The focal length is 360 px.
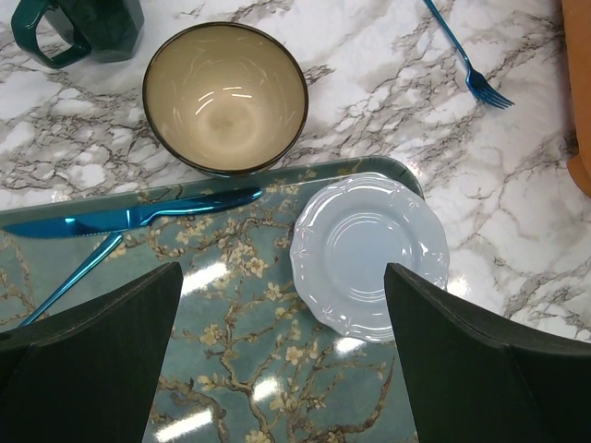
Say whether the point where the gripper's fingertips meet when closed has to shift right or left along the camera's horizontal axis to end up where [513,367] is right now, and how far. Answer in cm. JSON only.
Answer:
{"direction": "right", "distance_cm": 4.3}

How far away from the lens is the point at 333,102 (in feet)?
1.214

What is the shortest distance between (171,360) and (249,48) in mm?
273

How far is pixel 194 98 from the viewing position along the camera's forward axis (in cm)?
32.0

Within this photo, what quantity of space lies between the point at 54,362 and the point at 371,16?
0.432 metres

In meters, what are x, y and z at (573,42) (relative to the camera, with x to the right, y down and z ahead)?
(0.298, -0.198, 0.387)

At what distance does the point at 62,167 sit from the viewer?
0.320 metres

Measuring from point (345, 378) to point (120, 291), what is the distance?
0.260 m

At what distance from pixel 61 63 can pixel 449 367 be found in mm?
333

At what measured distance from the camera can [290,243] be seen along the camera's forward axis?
1.093 feet

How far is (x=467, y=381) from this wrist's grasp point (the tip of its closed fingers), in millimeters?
85

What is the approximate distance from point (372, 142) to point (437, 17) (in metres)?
0.174

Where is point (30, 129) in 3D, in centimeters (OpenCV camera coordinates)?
(-24.1, -8.6, 32.1)

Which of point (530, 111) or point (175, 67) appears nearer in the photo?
point (175, 67)

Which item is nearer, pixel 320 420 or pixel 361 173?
pixel 320 420

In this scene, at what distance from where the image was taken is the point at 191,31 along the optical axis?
0.290 meters

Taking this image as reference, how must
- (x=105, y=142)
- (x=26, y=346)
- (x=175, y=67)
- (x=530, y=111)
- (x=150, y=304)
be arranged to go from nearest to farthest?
1. (x=26, y=346)
2. (x=150, y=304)
3. (x=175, y=67)
4. (x=105, y=142)
5. (x=530, y=111)

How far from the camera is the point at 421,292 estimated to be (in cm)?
10.8

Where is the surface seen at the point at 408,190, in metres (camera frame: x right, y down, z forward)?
(0.104, -0.033, 0.340)

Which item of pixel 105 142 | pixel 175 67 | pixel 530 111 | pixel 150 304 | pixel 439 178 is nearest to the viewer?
pixel 150 304

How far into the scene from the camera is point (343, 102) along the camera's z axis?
0.372 metres

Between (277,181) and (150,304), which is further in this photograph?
(277,181)

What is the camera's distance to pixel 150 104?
278 millimetres

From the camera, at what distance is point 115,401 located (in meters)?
0.097

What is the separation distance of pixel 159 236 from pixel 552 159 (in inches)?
16.65

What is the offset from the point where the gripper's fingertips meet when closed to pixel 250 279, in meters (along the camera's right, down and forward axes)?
(-0.036, 0.029, 0.173)

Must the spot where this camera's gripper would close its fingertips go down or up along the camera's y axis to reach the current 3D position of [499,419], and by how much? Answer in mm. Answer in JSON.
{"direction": "down", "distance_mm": 18}
